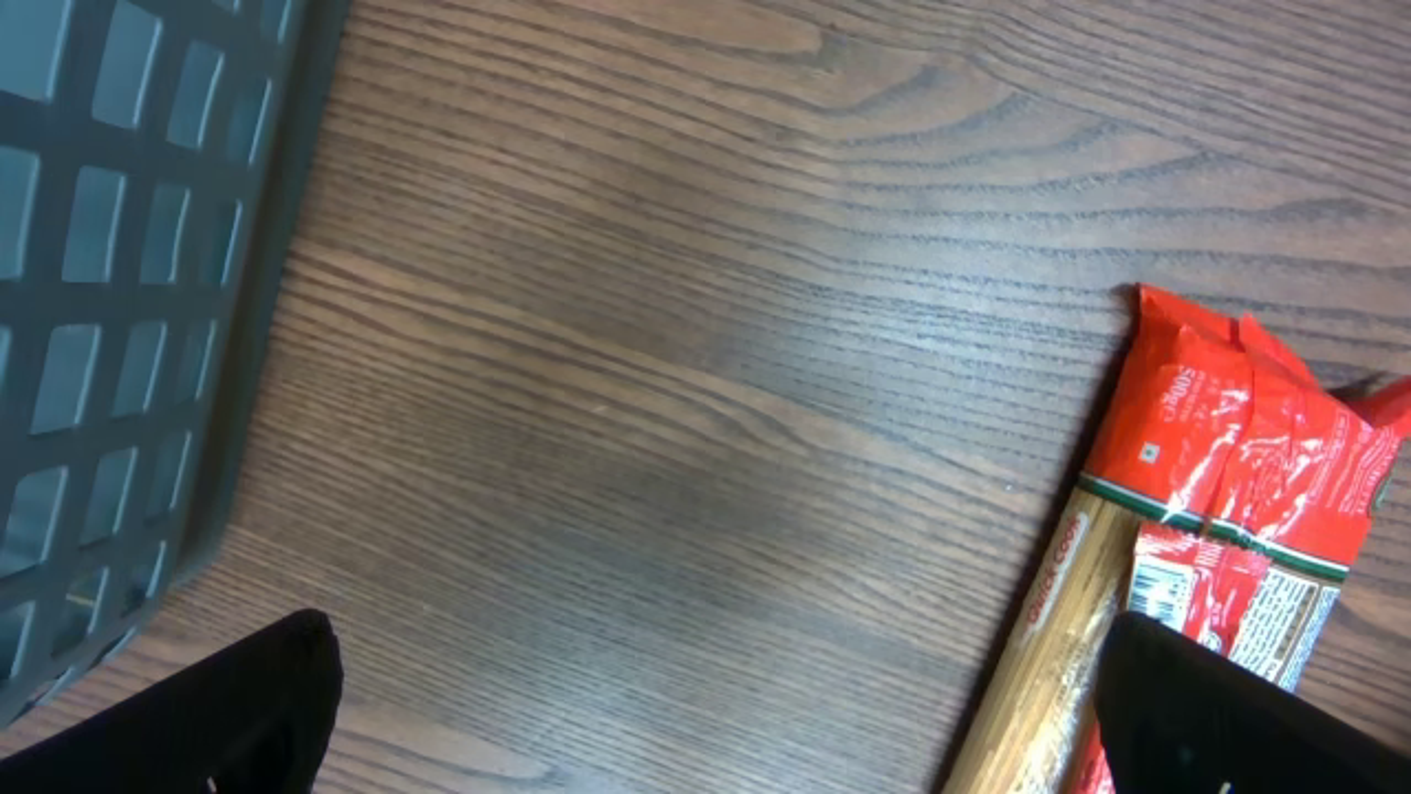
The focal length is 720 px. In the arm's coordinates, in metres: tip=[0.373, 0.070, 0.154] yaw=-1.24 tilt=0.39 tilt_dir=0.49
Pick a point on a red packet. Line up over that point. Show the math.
Red packet: at (1213, 508)
Going straight down, the gripper lands at: (733, 460)
Error right in the picture ≈ 0.144 m
Error up in the picture ≈ -0.005 m
Picture right, in the arm's axes = (cos(yaw), sin(yaw)) = (cos(-1.24), sin(-1.24)) = (0.325, -0.946)
Picture up, in the arm's axes = (-sin(yaw), cos(yaw)) = (0.946, 0.325)
Move = error right × picture right + error up × picture up = 0.144 × (0.325, -0.946) + (-0.005) × (0.946, 0.325) = (0.042, -0.138) m
Target = tip + move = (0.373, 0.070) + (0.042, -0.138) = (0.415, -0.068) m
Length of the move = √(0.042² + (-0.138)²) = 0.144 m
Lined up already (within 0.02 m)? 0.144 ≥ 0.02, so no
